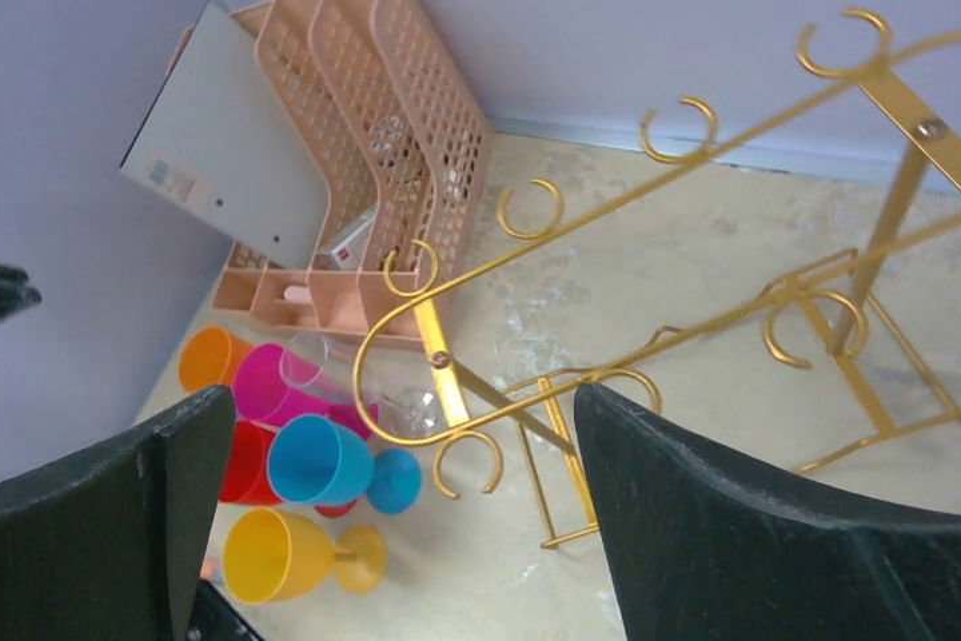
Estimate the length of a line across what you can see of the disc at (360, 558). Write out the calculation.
Real span ~ 7.2 cm
Edge pixels: (360, 525), (360, 593)
Apparent span = 593 - 525 = 68 px
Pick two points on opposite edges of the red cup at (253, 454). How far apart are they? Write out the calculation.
Real span ~ 7.6 cm
Edge pixels: (249, 503), (256, 426)
Apparent span = sqrt((256 - 249)**2 + (503 - 426)**2) = 77 px
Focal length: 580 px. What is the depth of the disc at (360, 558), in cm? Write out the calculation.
Depth = focal length * real span / apparent span = 580 * 7.2 / 68 = 61.4 cm
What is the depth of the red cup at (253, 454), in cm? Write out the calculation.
Depth = focal length * real span / apparent span = 580 * 7.6 / 77 = 57.2 cm
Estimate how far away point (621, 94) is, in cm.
63.1
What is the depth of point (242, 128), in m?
0.699
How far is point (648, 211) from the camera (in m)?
0.638
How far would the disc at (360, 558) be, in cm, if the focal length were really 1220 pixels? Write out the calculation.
Depth = focal length * real span / apparent span = 1220 * 7.2 / 68 = 129.2 cm
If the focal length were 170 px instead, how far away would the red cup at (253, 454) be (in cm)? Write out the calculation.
Depth = focal length * real span / apparent span = 170 * 7.6 / 77 = 16.8 cm
